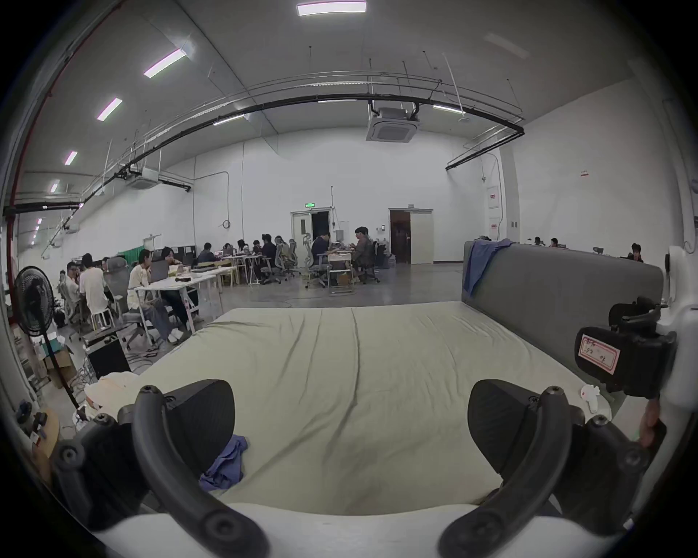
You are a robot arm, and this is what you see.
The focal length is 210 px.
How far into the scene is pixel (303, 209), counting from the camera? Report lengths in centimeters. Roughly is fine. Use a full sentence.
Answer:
From the viewpoint of this photo, pixel (303, 209) is 714 cm away.
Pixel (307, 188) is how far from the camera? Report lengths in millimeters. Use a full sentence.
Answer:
The camera sees pixel (307, 188) at a depth of 6998 mm.
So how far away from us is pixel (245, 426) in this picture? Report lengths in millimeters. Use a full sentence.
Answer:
In this image, the depth of pixel (245, 426) is roughly 489 mm.
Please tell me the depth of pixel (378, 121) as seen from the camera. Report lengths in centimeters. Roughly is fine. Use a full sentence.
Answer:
The estimated depth of pixel (378, 121) from the camera is 324 cm.
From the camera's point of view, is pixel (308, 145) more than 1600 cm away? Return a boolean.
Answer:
false
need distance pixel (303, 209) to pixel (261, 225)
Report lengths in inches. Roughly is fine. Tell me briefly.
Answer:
Straight-line distance, pixel (303, 209) to pixel (261, 225): 67 in.
